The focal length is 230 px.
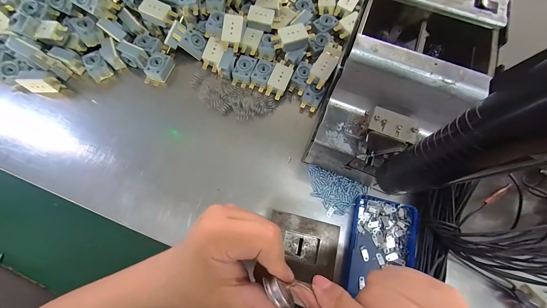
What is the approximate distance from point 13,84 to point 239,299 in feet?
1.437

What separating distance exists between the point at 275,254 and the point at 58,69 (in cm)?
39.6

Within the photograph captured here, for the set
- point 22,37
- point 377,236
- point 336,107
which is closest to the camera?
point 336,107

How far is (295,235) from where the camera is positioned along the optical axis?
0.264 metres

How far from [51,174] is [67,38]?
19.2 centimetres

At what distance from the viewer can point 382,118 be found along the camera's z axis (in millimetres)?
217

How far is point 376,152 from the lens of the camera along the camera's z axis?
0.769 feet

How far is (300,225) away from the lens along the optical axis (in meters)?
0.261

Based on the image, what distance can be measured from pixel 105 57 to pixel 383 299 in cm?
43.1

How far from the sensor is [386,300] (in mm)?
131

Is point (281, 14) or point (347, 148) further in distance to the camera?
point (281, 14)

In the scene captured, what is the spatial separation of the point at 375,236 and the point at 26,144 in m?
0.467

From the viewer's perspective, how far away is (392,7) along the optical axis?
0.263 m

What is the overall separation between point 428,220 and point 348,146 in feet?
0.416

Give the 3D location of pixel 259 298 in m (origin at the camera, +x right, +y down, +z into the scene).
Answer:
(-0.009, 0.095, 0.153)

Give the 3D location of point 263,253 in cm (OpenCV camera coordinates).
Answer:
(-0.7, 6.5, 15.2)

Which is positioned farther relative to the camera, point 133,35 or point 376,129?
point 133,35

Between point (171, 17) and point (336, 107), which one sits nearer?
point (336, 107)

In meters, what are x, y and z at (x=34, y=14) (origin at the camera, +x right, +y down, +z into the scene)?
(-0.335, -0.195, 0.327)

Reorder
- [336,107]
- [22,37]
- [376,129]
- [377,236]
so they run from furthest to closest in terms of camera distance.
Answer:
[22,37] > [377,236] > [336,107] > [376,129]

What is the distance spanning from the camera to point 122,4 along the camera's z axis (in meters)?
0.347

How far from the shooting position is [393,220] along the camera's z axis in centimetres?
28.2

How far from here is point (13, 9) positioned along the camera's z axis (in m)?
0.332
